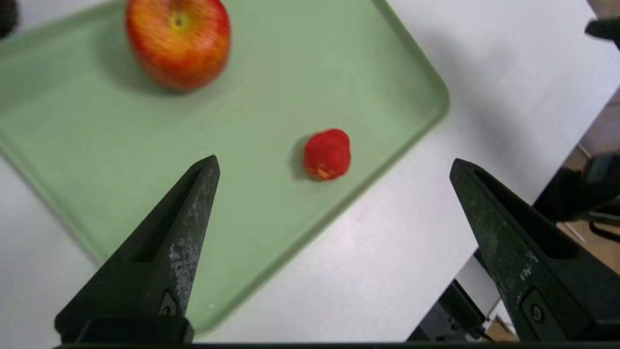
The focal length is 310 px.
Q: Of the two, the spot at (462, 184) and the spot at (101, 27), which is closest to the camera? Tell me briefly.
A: The spot at (462, 184), by the look of it.
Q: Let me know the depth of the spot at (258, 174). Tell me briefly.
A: Estimated at 11.3 in.
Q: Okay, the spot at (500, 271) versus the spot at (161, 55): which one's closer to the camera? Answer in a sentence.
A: The spot at (500, 271) is closer.
